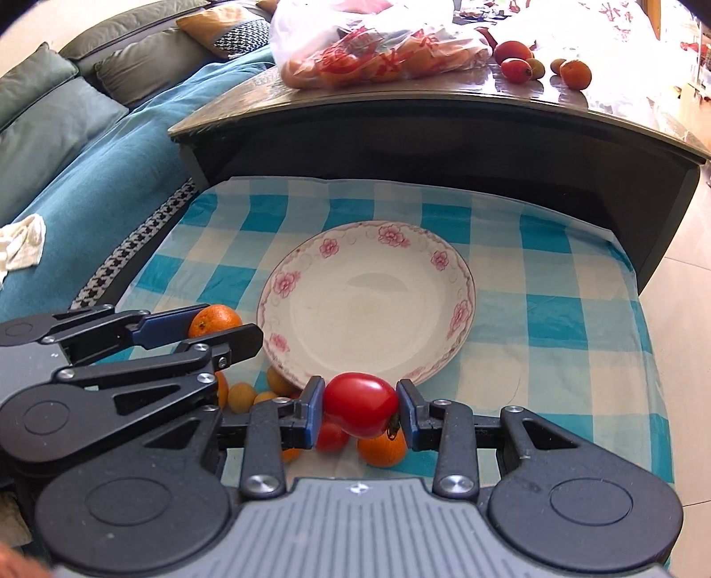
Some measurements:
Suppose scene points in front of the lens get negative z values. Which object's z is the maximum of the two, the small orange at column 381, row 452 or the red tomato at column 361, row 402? the red tomato
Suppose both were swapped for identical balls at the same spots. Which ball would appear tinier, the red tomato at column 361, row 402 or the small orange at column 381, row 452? the small orange
